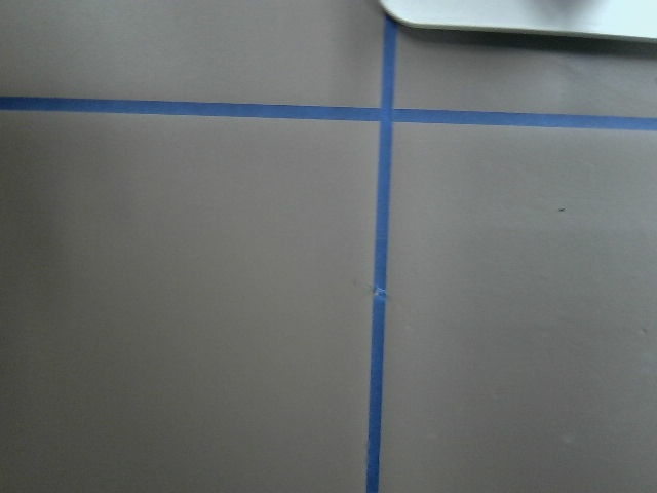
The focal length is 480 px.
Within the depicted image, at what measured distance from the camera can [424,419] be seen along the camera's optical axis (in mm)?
370

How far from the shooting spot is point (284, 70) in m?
0.36

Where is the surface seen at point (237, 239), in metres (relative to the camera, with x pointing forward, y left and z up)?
(0.362, 0.069, 0.007)

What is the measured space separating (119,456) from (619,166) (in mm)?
443

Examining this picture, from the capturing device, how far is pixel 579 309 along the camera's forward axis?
0.37 m

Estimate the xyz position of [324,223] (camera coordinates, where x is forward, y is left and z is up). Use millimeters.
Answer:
(363, 3, 20)

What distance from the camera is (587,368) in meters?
0.37

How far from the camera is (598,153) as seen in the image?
1.189ft

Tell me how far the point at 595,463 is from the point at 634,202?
0.20 m

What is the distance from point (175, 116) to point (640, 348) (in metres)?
0.40

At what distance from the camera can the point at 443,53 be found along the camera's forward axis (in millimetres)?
358

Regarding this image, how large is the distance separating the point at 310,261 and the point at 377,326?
71mm

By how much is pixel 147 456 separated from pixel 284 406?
4.46 inches

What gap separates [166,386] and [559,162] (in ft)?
1.13

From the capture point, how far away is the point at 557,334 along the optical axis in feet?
1.21

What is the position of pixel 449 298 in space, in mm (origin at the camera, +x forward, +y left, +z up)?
(366, -92, -38)

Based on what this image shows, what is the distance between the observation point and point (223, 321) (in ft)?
1.20

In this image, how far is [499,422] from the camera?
37.1 cm
